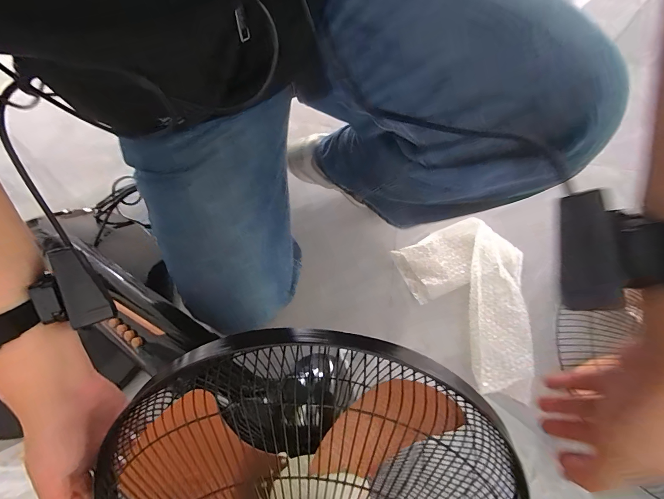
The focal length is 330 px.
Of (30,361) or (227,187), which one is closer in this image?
(30,361)

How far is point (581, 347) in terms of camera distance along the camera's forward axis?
0.53m

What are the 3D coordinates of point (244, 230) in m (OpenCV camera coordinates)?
(-0.117, -0.025, 0.433)

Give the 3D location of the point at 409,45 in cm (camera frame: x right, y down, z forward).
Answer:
(6.8, -17.9, 28.5)

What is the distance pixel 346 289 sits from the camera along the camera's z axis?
66.9 centimetres

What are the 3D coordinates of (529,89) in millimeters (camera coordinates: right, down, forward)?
(154, -124, 253)

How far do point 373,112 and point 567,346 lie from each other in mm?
511

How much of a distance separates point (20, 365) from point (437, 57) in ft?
1.41

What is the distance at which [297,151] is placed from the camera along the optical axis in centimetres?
57.9

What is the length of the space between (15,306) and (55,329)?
3.6cm

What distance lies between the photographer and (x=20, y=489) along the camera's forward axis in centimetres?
38.0

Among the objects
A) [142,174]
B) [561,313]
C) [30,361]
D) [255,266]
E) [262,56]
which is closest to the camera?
[30,361]

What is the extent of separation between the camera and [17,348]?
0.26m

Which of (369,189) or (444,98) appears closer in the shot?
(444,98)

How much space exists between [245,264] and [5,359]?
24.8 cm

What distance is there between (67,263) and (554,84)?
42.0 cm

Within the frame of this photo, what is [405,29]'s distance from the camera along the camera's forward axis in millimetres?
285

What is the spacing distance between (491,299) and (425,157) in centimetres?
41.2

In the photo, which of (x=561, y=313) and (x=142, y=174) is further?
(x=561, y=313)

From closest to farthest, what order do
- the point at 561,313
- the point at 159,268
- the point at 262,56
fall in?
1. the point at 262,56
2. the point at 561,313
3. the point at 159,268

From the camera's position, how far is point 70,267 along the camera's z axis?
0.917ft

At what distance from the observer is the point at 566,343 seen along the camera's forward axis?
0.55 metres

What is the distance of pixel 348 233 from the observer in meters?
0.69
